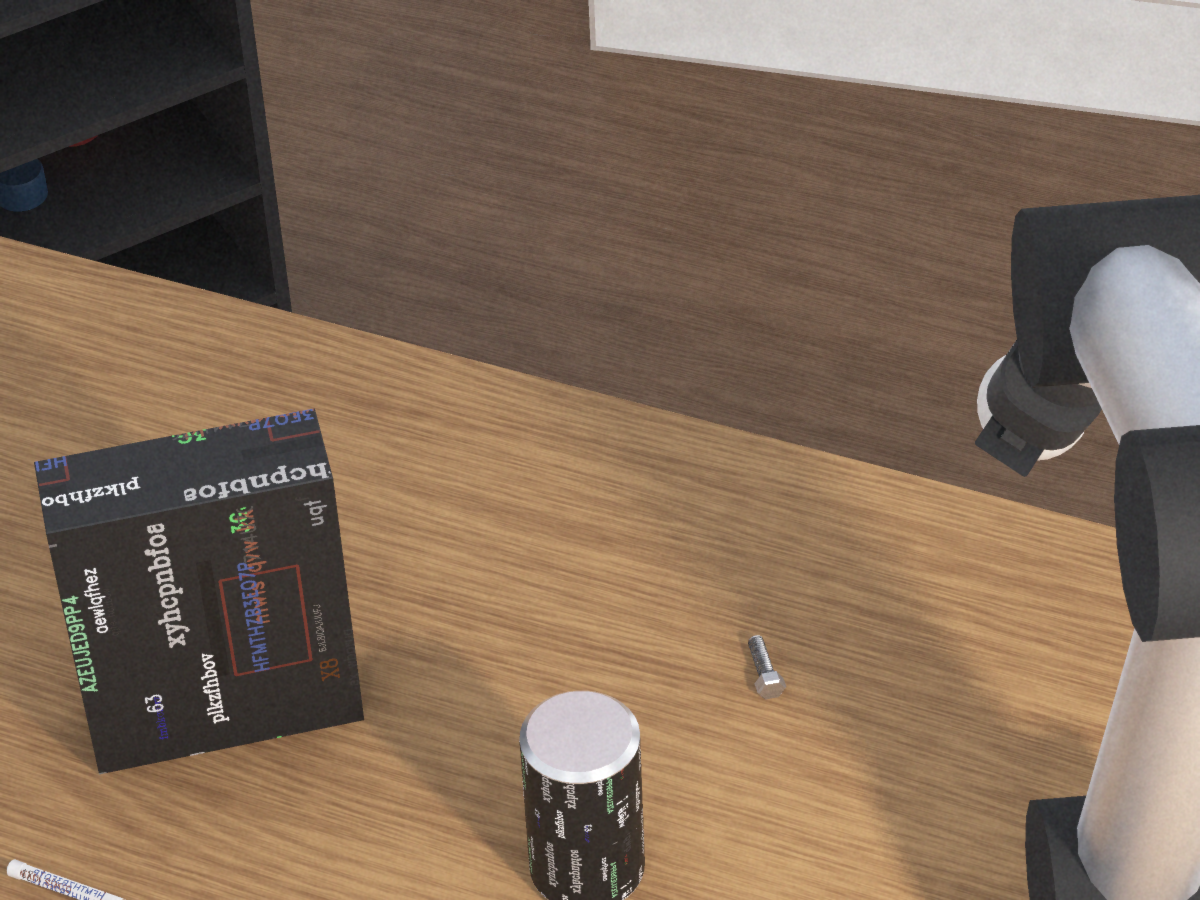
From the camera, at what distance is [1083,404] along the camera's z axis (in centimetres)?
178.8

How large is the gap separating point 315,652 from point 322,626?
0.022m

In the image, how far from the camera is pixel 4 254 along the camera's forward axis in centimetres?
227.2

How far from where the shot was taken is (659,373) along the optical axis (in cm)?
324.2

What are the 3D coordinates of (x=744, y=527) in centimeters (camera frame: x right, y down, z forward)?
(9.1, 4.9, 206.3)

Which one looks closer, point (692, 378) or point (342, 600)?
point (342, 600)

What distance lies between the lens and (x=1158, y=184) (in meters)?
3.421

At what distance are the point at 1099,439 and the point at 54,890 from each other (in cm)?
153.4

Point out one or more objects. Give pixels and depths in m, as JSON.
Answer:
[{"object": "box", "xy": [203, 589], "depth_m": 1.849}]

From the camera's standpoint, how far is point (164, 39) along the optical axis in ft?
9.711

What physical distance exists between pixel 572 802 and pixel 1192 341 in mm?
465

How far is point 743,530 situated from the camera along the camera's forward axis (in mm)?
2061

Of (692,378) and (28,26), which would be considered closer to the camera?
(28,26)

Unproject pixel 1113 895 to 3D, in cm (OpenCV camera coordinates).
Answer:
(26.3, 22.8, 167.6)

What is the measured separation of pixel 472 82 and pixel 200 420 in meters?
1.488

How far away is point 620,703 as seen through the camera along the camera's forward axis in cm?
180.4

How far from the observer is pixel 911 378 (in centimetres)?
322.5
